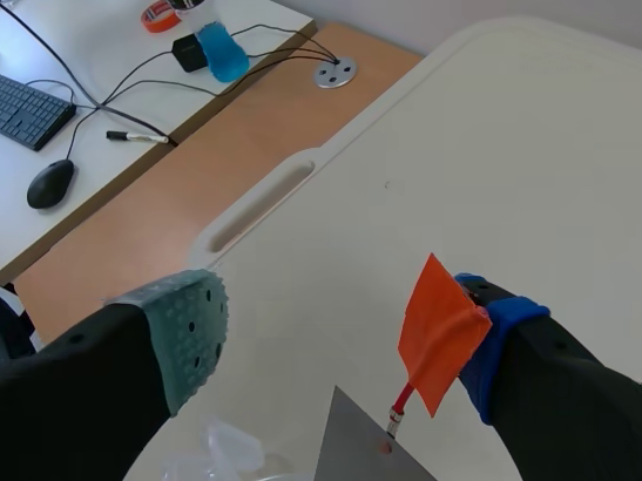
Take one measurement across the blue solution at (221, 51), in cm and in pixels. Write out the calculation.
Physical span ≈ 5.9 cm
Endpoints: (208, 61), (236, 42)
Apparent span = √((236 − 208)² + (61 − 42)²) = 34 px
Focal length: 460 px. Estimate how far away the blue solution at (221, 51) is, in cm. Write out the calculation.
Distance from the camera = focal length × physical span / apparent span = 460 × 5.9 / 34 = 79.8 cm
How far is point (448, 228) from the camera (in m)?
0.305
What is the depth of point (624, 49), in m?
0.343
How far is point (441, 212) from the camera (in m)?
0.312
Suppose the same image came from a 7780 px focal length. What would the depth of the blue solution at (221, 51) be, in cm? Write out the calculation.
Distance from the camera = focal length × physical span / apparent span = 7780 × 5.9 / 34 = 1350.1 cm
